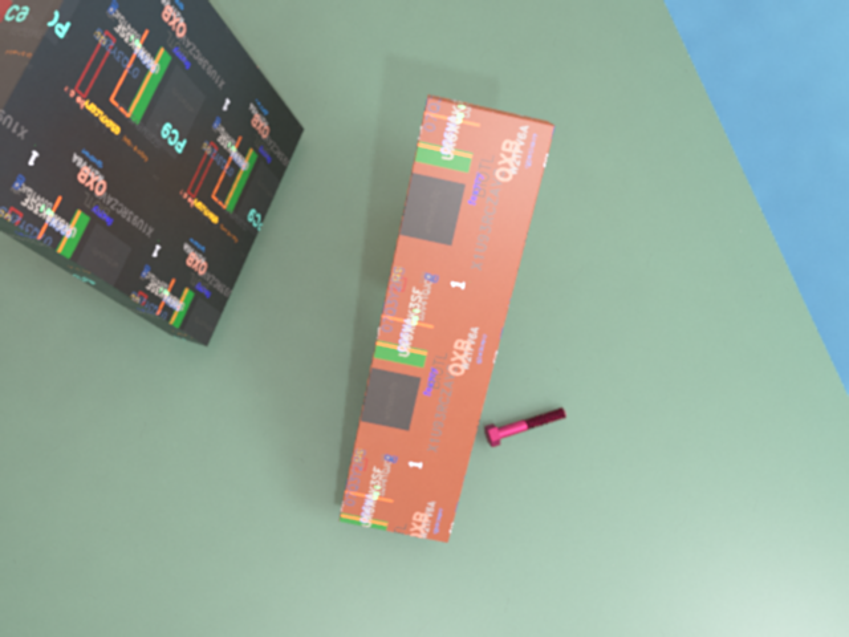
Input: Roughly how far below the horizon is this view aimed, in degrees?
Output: 75
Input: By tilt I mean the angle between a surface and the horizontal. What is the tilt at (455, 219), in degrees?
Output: 32
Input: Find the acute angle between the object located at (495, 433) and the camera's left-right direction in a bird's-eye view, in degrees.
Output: 18
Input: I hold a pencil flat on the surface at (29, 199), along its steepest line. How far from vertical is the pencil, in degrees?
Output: 24
